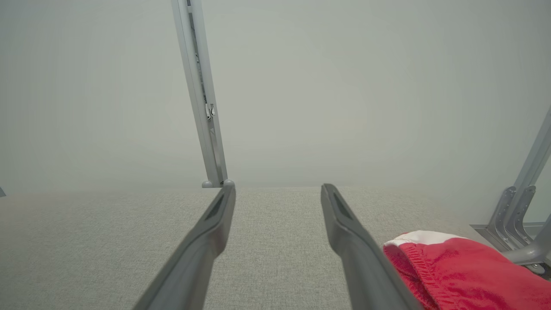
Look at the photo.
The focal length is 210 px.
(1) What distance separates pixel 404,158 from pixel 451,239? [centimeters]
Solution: 49.4 centimeters
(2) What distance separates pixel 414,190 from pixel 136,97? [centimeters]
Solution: 79.5 centimeters
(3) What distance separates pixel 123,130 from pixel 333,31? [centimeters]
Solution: 70.2 centimeters
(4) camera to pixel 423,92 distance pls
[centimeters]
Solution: 56.8 centimeters
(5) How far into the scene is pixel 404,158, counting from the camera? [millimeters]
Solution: 653 millimeters
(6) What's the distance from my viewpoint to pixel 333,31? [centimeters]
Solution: 53.3 centimeters
